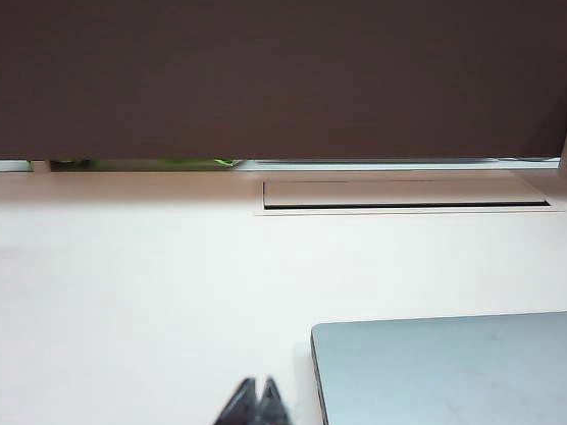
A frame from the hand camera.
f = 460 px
distance from camera to the white bench at (x=121, y=302) (inches)	16.0
camera depth of pixel (x=442, y=171) (inches)	27.7
pixel (x=367, y=121) camera distance (inches)	26.4
